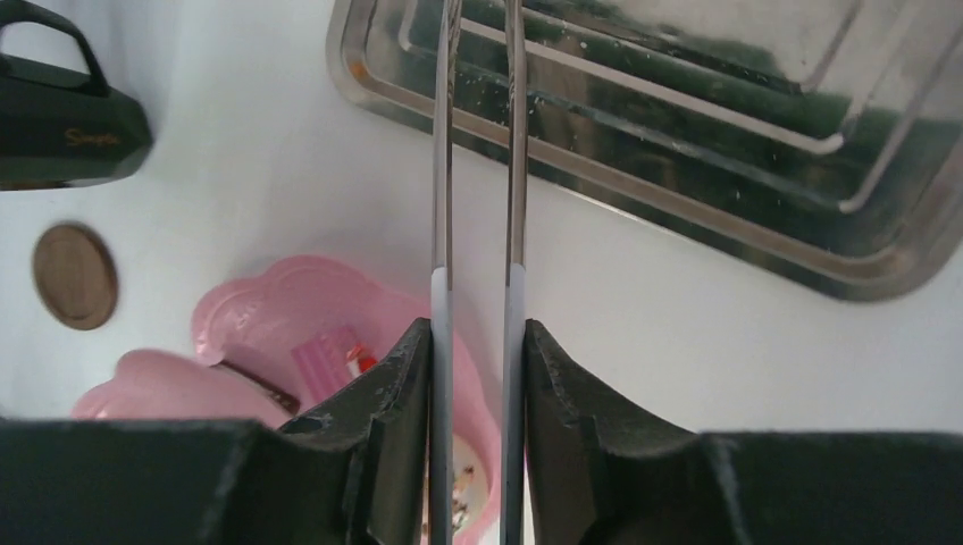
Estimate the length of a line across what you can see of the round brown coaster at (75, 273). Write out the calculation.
Real size ≈ 8.9 cm
Edge pixels: (51, 228), (99, 324)
Apparent size = √((99 - 51)² + (324 - 228)²) = 107 px
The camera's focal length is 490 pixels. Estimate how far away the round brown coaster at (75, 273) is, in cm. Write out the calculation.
Depth = focal length · real size / apparent size = 490 · 8.9 / 107 = 40.8 cm
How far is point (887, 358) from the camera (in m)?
0.248
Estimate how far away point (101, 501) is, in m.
0.031
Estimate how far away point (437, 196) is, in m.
0.300
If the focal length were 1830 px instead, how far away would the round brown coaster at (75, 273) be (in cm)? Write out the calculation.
Depth = focal length · real size / apparent size = 1830 · 8.9 / 107 = 152.2 cm
